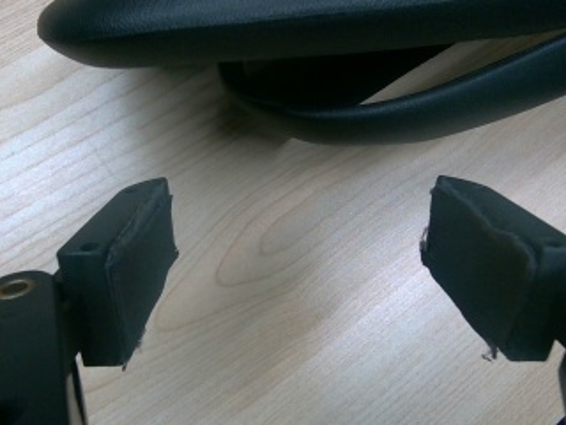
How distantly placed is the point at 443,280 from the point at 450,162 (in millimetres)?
91

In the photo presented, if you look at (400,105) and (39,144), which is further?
(39,144)

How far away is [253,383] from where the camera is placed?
0.491ft

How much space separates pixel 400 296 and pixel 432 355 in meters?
0.03

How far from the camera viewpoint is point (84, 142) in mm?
161

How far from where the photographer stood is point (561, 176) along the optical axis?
0.18 metres

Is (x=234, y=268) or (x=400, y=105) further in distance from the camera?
(x=234, y=268)

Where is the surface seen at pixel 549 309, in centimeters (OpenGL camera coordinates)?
(5.1, -1.8, -7.4)

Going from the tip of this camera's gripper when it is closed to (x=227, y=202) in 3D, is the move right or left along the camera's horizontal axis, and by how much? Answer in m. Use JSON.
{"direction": "left", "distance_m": 0.026}

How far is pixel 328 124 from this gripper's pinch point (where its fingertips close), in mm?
29

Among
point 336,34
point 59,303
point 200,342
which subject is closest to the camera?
point 59,303

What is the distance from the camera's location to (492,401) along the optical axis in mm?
157

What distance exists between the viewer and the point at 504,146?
17.9 centimetres

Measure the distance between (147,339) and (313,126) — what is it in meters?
0.10

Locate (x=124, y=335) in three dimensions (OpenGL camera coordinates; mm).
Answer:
(-32, -25, -76)

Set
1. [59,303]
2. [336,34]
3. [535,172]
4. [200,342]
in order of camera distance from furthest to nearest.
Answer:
[535,172], [200,342], [336,34], [59,303]

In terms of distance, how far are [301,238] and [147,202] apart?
3.23 inches

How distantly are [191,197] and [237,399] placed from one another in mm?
82

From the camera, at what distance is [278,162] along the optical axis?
0.17 metres

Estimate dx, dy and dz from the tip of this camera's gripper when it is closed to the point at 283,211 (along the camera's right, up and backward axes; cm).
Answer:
(-0.2, -0.4, -5.6)

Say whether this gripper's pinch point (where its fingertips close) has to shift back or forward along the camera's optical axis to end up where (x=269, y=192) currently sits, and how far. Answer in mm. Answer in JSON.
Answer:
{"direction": "forward", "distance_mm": 57}

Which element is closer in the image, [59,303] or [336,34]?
[59,303]

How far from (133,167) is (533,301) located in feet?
0.48

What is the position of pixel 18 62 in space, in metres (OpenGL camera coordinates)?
(-0.116, 0.065, -0.164)

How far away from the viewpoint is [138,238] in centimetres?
8.3

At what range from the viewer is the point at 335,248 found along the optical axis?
0.16 m

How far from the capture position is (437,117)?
12.0 centimetres
